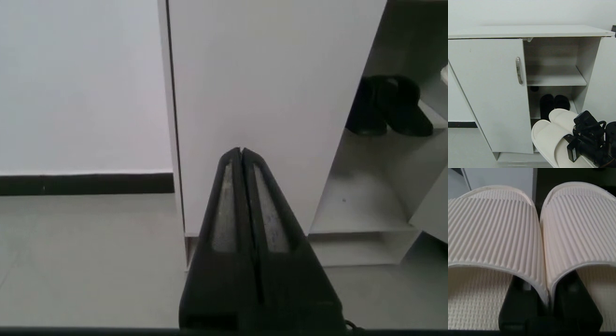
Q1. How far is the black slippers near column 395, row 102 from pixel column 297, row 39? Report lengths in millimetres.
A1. 336

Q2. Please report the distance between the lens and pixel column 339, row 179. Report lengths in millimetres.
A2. 757

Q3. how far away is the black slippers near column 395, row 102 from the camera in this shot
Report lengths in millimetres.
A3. 595

